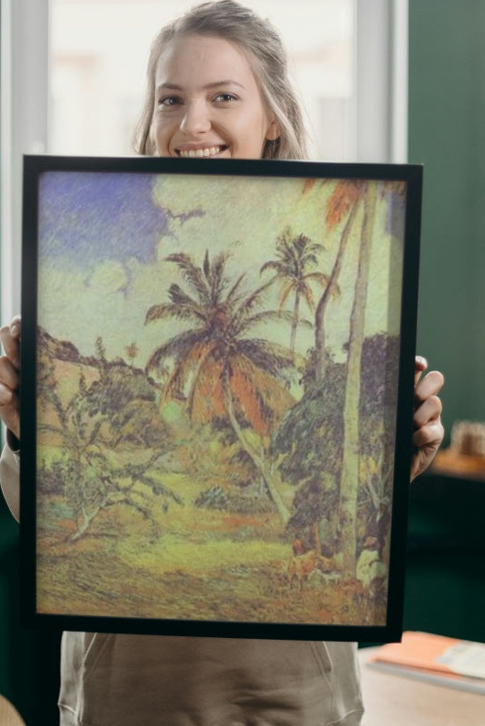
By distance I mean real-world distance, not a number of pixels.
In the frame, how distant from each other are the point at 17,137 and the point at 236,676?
1.96m

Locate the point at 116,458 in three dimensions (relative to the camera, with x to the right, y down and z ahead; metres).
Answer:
(-0.12, 0.10, 0.95)

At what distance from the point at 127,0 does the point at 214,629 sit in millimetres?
2148

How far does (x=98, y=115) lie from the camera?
8.89 feet

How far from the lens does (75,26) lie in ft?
8.81

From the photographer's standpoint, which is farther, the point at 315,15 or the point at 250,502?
the point at 315,15

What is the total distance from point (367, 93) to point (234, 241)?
75.4 inches

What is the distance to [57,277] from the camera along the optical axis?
3.08ft

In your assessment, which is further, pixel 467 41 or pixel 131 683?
pixel 467 41

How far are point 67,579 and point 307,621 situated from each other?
244 millimetres

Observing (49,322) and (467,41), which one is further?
(467,41)

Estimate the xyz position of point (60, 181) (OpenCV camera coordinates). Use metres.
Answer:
(-0.18, -0.18, 0.93)

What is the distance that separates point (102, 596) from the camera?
965 mm

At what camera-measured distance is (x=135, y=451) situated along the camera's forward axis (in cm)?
95

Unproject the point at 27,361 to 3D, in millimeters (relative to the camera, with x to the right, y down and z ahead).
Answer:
(-211, -1, 938)

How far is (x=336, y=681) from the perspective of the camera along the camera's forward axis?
1.11 metres

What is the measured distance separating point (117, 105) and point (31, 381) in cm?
193

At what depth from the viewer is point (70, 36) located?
106 inches

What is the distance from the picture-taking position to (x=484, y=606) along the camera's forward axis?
2.64m

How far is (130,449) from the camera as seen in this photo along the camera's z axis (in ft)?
3.12

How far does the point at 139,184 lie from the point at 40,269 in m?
0.13

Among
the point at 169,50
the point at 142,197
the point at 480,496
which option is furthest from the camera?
the point at 480,496

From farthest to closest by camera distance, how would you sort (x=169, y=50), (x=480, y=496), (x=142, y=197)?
(x=480, y=496) → (x=169, y=50) → (x=142, y=197)
